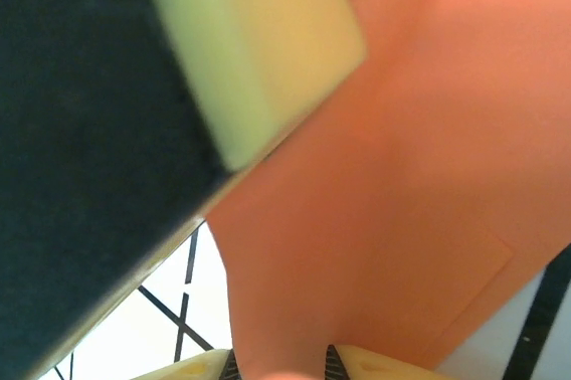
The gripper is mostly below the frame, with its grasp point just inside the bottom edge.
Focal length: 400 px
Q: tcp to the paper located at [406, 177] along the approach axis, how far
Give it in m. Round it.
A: 0.01 m ahead.
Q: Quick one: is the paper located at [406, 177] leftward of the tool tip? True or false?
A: False
